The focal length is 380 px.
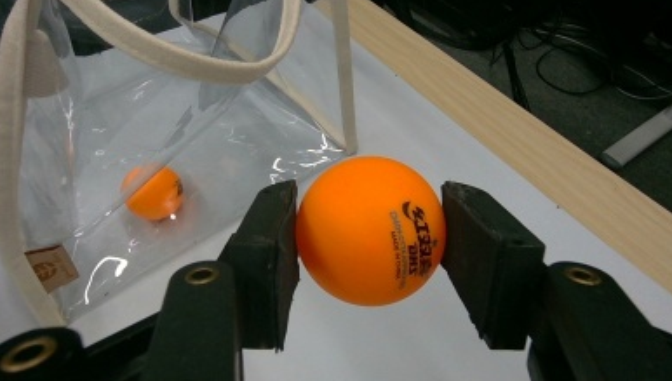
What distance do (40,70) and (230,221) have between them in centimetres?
15.6

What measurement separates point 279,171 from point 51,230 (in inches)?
6.19

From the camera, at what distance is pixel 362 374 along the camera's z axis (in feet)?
0.74

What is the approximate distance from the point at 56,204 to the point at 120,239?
0.06m

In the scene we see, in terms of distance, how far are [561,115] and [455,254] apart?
1.48m

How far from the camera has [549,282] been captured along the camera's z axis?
66mm

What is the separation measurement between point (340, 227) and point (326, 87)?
0.32 m

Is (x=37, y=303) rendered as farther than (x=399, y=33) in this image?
No

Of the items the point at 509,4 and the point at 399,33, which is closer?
the point at 399,33

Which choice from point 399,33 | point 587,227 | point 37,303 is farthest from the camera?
point 399,33

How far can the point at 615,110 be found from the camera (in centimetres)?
134.2

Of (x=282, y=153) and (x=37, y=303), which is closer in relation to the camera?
(x=37, y=303)

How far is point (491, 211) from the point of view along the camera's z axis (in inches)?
3.19

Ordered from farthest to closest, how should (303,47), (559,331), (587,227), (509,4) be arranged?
(509,4) > (303,47) > (587,227) > (559,331)

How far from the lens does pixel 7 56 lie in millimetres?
144

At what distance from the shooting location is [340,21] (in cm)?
24.2

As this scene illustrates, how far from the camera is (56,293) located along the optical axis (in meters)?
0.24

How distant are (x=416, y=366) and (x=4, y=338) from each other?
252 millimetres

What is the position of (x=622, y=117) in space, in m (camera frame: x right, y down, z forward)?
(1.016, -0.260, 1.323)

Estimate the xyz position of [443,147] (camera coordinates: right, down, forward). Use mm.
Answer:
(96, -39, 338)

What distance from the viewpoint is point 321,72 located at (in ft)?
1.27

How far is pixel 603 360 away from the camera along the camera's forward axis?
0.05 meters

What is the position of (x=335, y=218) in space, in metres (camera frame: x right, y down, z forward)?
(0.000, 0.006, 0.080)
